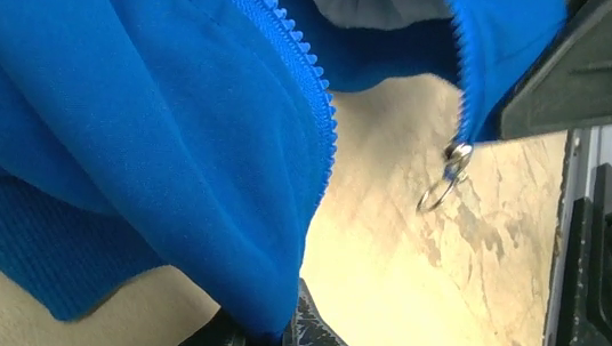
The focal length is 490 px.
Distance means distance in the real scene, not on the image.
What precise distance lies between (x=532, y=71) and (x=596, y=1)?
32 millimetres

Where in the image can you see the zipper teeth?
(296, 38)

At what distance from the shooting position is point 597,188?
0.438 metres

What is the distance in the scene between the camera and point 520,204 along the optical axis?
13.65 inches

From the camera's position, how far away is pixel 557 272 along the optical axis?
1.128 feet

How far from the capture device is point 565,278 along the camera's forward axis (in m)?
0.347

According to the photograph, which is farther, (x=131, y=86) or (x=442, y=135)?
(x=442, y=135)

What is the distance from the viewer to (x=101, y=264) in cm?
13.3

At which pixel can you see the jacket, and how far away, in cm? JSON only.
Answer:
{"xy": [152, 113], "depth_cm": 9.1}

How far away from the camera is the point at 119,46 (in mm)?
90

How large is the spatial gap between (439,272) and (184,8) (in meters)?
0.191

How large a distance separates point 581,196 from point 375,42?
291 millimetres

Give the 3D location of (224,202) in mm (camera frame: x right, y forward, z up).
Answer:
(-17, 101, -6)

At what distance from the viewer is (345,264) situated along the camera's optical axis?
0.211 m

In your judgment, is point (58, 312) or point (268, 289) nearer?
point (268, 289)

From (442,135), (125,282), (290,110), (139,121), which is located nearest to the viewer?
(139,121)

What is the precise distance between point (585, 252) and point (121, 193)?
1.230 ft

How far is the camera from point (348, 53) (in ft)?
0.758

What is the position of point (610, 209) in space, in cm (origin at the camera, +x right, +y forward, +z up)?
(26.3, 42.3, -3.2)
